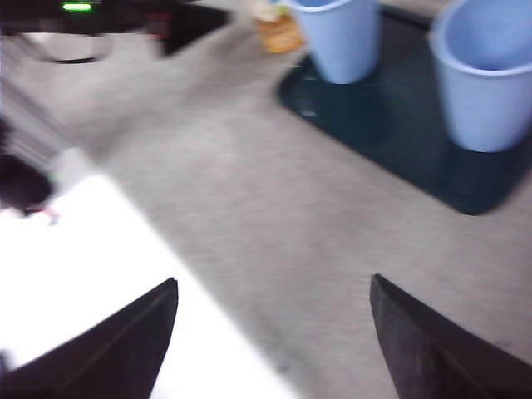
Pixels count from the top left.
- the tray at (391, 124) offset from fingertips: right: 4.5 inches, up: 0.3 inches and forward: 10.3 inches
